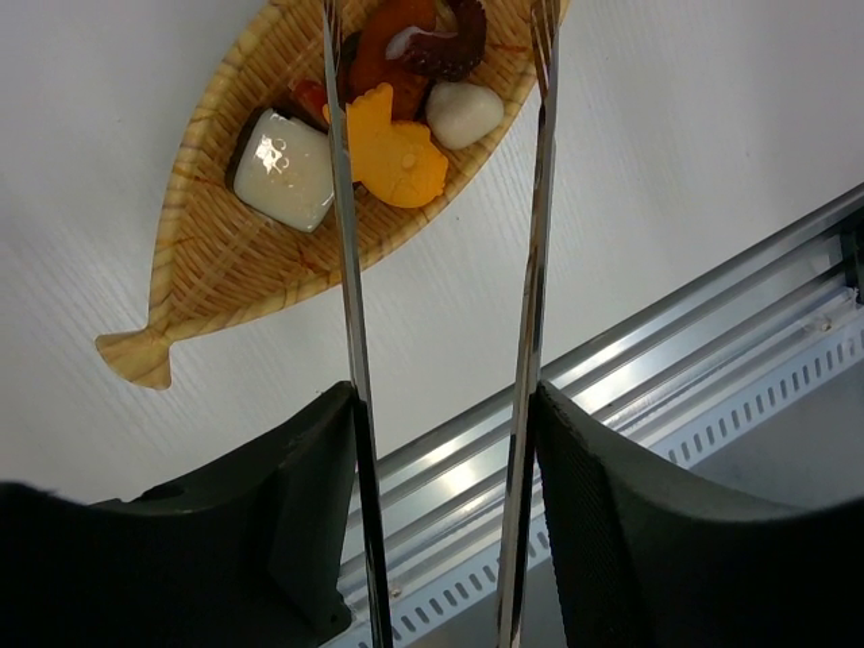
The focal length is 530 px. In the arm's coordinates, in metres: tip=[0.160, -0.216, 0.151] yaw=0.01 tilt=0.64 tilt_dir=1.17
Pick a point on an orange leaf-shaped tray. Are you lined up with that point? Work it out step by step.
Orange leaf-shaped tray: at (230, 266)
Going straight down, the gripper lands at: (367, 287)
Offset right in the picture ≈ -0.065 m
Offset up in the picture ≈ 0.020 m
Picture right, in the arm's axes = (cos(yaw), sin(yaw)) = (cos(0.01), sin(0.01)) = (1.000, 0.010)
Picture up, in the arm's axes = (-sin(yaw), cos(yaw)) = (-0.010, 1.000)
Move = offset right · picture right + offset up · picture up = -0.065 · (1.000, 0.010) + 0.020 · (-0.010, 1.000) = (-0.065, 0.019) m
Goal = tip + move = (0.160, -0.216) + (-0.065, 0.019) = (0.095, -0.197) m
Distance to move = √((-0.065)² + 0.019²) = 0.068 m
Lined up (within 0.02 m)? 0.068 ≥ 0.02, so no
